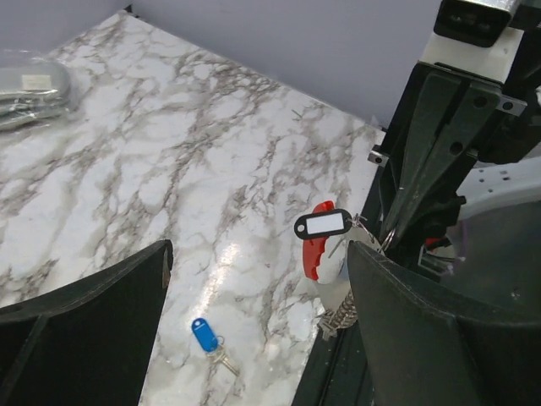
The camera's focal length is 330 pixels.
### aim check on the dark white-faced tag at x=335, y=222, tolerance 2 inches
no

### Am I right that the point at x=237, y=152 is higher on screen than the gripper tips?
yes

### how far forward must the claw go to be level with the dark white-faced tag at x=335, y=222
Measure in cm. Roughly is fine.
8 centimeters

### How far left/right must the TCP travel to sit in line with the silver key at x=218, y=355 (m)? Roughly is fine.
left by 0.07 meters

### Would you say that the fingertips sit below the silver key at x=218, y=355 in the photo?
no

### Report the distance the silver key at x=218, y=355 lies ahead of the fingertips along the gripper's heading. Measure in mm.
48 millimeters

